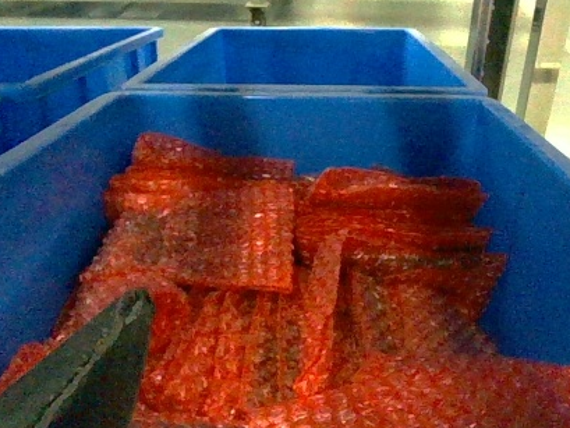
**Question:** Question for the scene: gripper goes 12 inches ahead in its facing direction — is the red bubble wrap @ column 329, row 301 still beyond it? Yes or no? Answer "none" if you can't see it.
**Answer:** No.

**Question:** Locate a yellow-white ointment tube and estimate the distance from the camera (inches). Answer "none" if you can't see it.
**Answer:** none

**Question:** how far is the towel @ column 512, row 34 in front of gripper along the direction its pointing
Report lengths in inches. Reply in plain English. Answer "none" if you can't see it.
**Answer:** none

